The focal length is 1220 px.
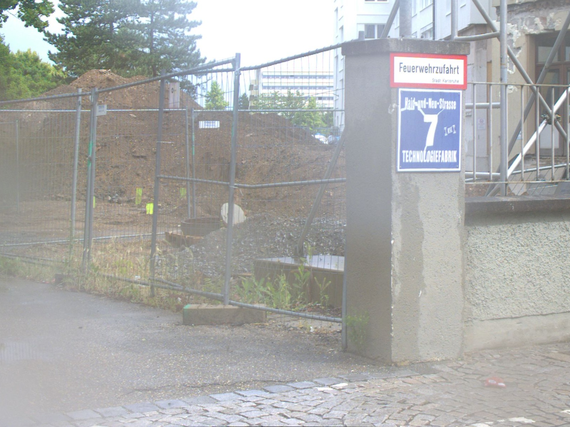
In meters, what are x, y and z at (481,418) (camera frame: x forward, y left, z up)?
(6.24, -1.00, -1.04)

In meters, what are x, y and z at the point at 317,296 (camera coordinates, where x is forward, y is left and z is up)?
(10.05, -0.26, -0.68)

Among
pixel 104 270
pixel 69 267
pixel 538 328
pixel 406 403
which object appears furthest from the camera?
pixel 69 267

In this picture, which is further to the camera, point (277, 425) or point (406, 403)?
point (406, 403)

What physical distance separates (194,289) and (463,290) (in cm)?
304

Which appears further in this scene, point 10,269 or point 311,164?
point 311,164

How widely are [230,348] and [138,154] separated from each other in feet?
75.1

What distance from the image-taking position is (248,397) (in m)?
6.73

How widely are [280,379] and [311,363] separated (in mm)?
407

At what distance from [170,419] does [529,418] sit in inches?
72.2

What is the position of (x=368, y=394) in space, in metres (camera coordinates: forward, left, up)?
(6.80, -0.46, -1.00)

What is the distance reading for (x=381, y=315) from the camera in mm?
7458

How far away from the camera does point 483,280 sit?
7759 millimetres

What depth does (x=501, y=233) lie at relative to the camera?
7.80 meters

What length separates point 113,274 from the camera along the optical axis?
11523mm

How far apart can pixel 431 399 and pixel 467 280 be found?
3.63ft

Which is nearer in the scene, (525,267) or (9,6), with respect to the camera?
(525,267)

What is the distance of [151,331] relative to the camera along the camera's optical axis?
348 inches

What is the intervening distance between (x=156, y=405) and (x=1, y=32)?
3209 centimetres

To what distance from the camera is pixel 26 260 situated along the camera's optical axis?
44.2 ft

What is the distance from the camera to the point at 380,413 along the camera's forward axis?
6.29 m

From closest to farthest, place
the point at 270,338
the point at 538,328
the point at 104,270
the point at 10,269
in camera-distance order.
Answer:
the point at 538,328
the point at 270,338
the point at 104,270
the point at 10,269

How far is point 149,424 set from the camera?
6152 millimetres
